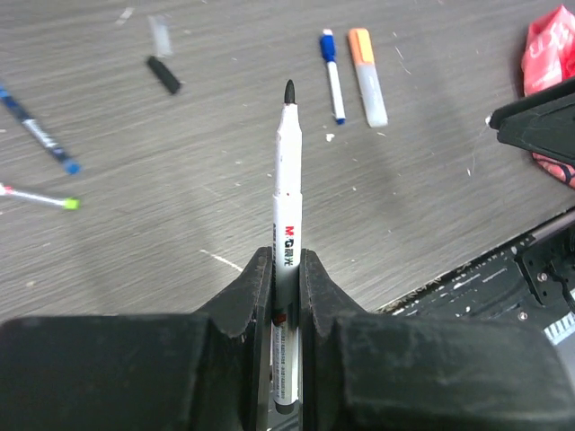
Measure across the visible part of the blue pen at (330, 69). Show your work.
Real size ≈ 11.0 cm
Endpoints: (325, 29), (338, 124)
Size in pixels = √((338 − 325)² + (124 − 29)²) = 96 px
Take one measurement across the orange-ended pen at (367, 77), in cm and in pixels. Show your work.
Real size ≈ 11.7 cm
Endpoints: (357, 29), (379, 127)
Size in pixels = √((379 − 357)² + (127 − 29)²) = 100 px
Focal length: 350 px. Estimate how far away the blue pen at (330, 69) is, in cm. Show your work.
Depth = focal length × real size / size in pixels = 350 × 11.0 / 96 = 40.1 cm
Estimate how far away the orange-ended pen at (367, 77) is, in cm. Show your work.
Depth = focal length × real size / size in pixels = 350 × 11.7 / 100 = 40.9 cm
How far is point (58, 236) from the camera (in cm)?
30.1
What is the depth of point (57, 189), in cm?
30.7
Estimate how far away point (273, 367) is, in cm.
13.9
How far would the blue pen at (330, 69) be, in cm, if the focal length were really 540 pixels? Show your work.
Depth = focal length × real size / size in pixels = 540 × 11.0 / 96 = 61.9 cm
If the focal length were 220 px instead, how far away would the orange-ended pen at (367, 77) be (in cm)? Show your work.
Depth = focal length × real size / size in pixels = 220 × 11.7 / 100 = 25.7 cm
